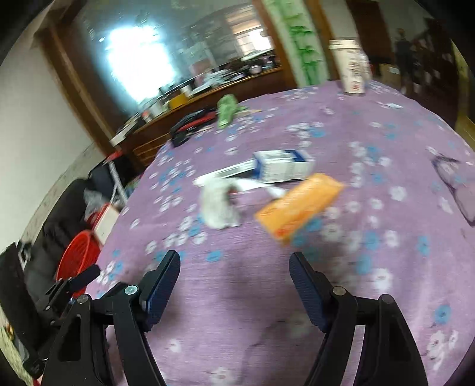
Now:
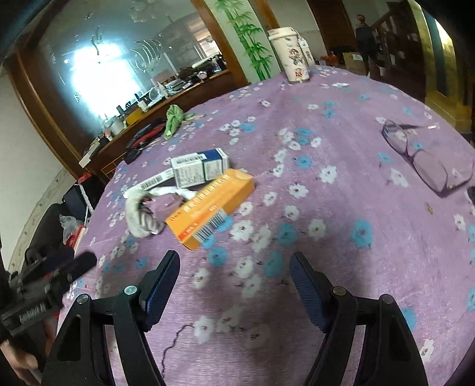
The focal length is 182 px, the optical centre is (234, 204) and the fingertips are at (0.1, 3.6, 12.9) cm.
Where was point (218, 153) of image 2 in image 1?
[301, 154]
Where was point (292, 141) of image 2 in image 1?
[365, 156]
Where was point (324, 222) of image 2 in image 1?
[397, 233]
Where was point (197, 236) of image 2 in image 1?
[291, 234]
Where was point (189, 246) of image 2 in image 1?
[282, 243]
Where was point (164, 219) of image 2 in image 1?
[255, 212]
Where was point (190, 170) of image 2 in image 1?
[278, 167]
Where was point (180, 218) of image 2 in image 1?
[274, 214]
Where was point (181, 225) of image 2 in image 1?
[277, 221]
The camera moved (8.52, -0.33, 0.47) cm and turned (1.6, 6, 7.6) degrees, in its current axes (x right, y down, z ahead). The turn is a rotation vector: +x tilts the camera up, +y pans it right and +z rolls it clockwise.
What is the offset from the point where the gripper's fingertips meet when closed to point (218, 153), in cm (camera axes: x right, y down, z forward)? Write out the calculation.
In image 1: (301, 154)
Lens distortion: too large to triangulate
Depth by eye ≈ 25.2 cm
Right of the camera ≈ -2.3 cm
Down from the camera ≈ -7.4 cm
From the fingertips = (right, down, depth) - fingertips = (-2.3, -7.4, 25.2) - (0.1, 3.6, 12.9) = (-2.4, -11.0, 12.3) cm
Between the fingers? no
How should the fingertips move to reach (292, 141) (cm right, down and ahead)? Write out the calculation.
In image 1: (365, 156)
Lens distortion: too large to triangulate
Depth by eye ≈ 24.4 cm
Right of the camera ≈ 8.5 cm
Down from the camera ≈ -9.2 cm
From the fingertips = (right, down, depth) - fingertips = (8.5, -9.2, 24.4) - (0.1, 3.6, 12.9) = (8.4, -12.8, 11.5) cm
Between the fingers? no
